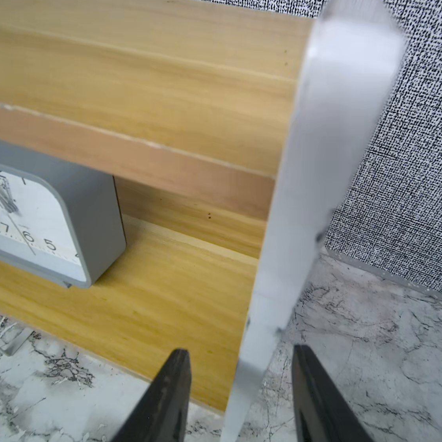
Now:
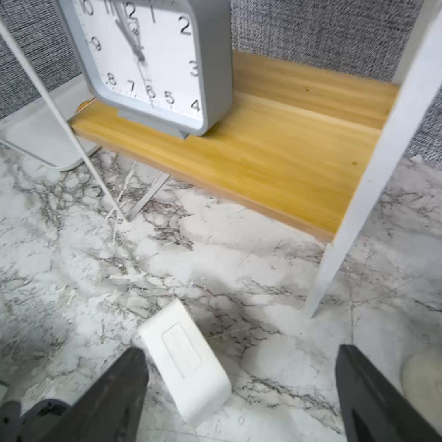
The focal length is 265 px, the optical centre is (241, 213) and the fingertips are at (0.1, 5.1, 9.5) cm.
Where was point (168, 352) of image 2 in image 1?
out of view
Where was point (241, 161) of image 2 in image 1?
[132, 316]
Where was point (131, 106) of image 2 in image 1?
[4, 250]
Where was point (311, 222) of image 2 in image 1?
[202, 399]
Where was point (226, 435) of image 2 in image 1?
out of view
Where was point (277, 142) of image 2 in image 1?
[174, 286]
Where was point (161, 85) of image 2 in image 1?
[40, 233]
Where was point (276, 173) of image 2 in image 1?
[169, 329]
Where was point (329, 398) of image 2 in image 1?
out of view
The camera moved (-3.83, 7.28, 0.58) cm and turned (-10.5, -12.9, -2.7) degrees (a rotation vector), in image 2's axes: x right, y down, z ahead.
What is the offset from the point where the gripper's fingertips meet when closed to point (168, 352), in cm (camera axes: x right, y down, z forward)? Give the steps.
Match in image 1: out of view, so can't triangulate
Estimated depth ≈ 21.6 cm
Right of the camera ≈ -6.0 cm
Down from the camera ≈ 10.6 cm
From the fingertips = (right, down, depth) - fingertips = (-6.0, 10.6, 21.6) - (0.1, 5.1, 9.5) = (-6.1, 5.5, 12.1) cm
Would closing now pinch that exact spot? no
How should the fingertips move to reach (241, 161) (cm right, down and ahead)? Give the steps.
Match in image 1: (132, 316)
Lens distortion: small, but non-square pixels can throw off triangulation
Estimated depth ≈ 22.6 cm
Right of the camera ≈ 0.0 cm
Down from the camera ≈ -4.1 cm
From the fingertips = (right, down, depth) - fingertips = (0.0, -4.1, 22.6) - (0.1, 5.1, 9.5) = (-0.1, -9.2, 13.1) cm
Would closing now pinch that exact spot? no
